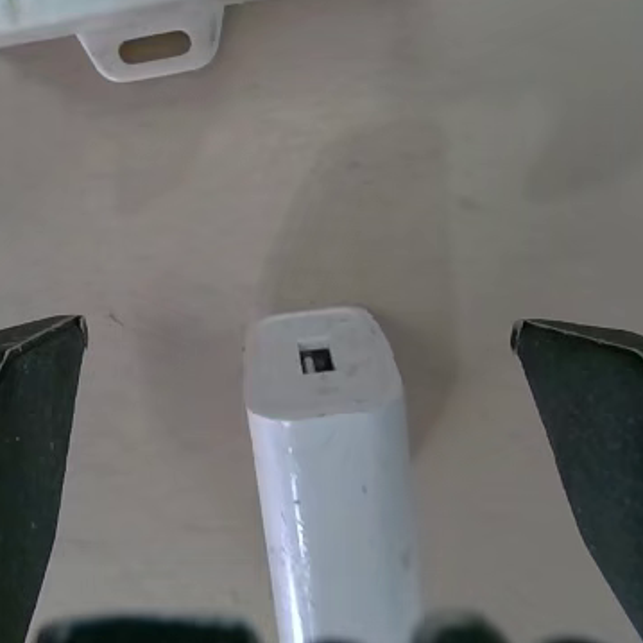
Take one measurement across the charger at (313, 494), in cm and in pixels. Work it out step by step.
Physical span ~ 2.2 cm
Endpoints: (260, 499), (411, 486)
Apparent span = sqrt((411 - 260)**2 + (499 - 486)**2) = 152 px
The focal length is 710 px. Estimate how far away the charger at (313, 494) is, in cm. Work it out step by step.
Distance = focal length * physical span / apparent span = 710 * 2.2 / 152 = 10.3 cm
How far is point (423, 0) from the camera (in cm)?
11.4
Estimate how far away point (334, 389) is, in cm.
10.3
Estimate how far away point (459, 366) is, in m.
0.133
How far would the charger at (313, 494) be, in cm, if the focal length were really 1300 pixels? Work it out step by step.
Distance = focal length * physical span / apparent span = 1300 * 2.2 / 152 = 18.8 cm
